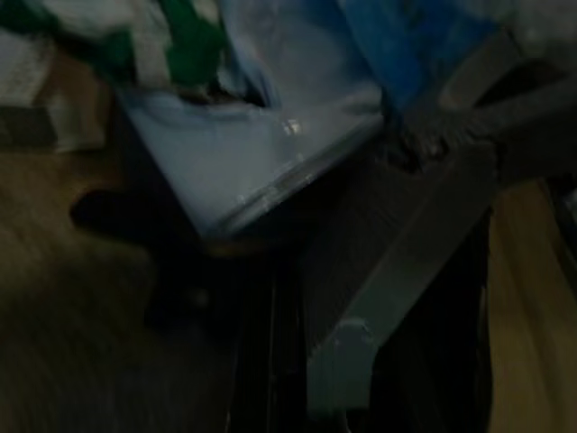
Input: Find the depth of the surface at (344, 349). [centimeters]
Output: 6.1cm
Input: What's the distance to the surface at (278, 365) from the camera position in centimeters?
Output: 6.4cm
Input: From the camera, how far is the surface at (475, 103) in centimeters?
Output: 6.5cm
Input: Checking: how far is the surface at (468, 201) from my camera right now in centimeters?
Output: 5.7cm
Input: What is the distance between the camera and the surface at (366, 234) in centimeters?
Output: 6.4cm
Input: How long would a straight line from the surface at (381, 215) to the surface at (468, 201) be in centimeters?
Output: 1.4cm
